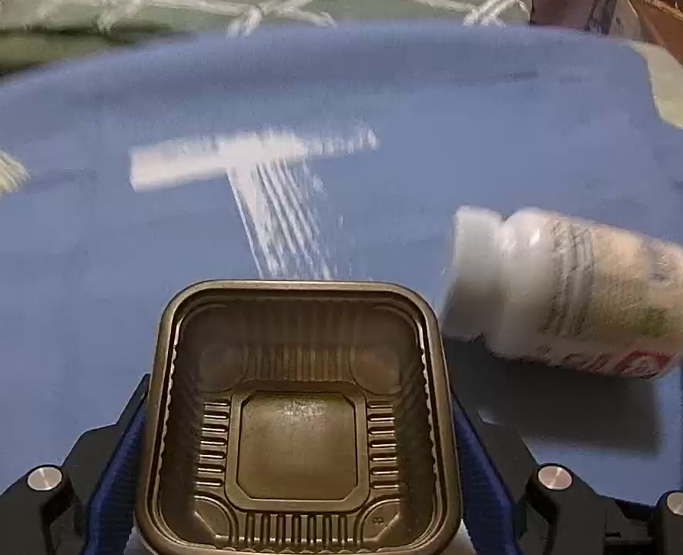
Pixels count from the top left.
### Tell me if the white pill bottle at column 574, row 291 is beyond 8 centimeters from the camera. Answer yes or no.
Yes

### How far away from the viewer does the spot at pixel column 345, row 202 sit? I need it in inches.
7.7 inches

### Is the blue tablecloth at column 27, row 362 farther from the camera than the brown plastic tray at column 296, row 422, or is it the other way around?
The blue tablecloth

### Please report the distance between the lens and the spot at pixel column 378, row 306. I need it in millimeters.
115 millimeters

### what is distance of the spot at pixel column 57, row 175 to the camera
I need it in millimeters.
198 millimeters

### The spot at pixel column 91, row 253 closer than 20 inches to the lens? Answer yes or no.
Yes

